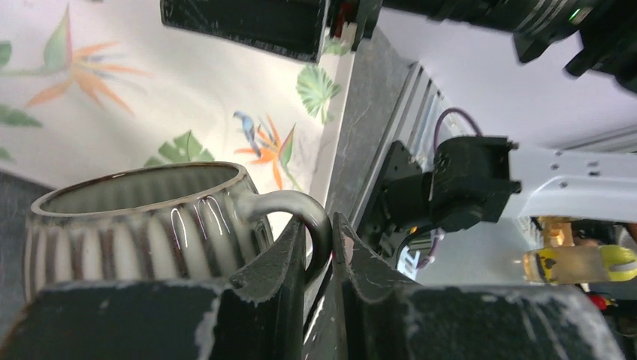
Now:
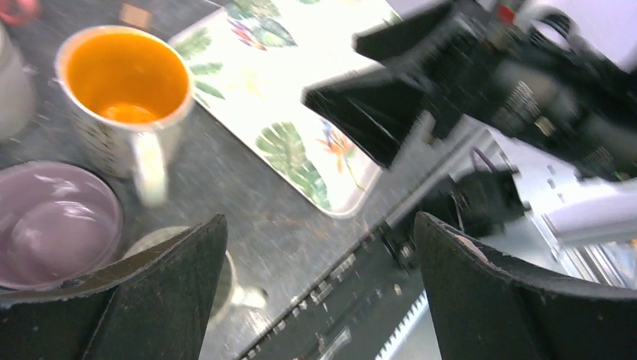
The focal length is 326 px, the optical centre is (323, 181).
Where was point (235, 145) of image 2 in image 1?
hidden
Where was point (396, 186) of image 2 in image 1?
[350, 178]
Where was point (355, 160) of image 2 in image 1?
[296, 161]
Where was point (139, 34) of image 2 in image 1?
out of view
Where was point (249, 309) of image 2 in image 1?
out of view
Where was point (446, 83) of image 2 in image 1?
moved
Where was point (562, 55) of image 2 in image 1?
moved
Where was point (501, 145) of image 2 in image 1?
[436, 83]
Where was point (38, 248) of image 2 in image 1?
out of view
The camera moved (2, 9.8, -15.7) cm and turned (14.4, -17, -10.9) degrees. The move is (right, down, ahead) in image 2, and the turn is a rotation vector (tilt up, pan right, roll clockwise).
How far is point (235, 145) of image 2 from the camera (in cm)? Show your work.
Match in image 1: hidden, so can't triangulate
Depth by eye ~ 39.5 cm
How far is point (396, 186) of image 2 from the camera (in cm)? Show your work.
Match in image 1: (350, 178)
Lens distortion: small
Without the rotation = (350, 178) rotated by (-14.4, 17, 10.9) degrees = (447, 280)
Parallax in y = 280 - 186 = 94 px
Pixels from centre = 280 - 181 = 99 px
Depth = (focal length * move down - pixels from centre * move ahead) / parallax = (326 * 9.8 - 99 * (-15.7)) / 94 = (3194.8 - (-1554.3)) / 94 = 4749.1 / 94 = 50.5 cm
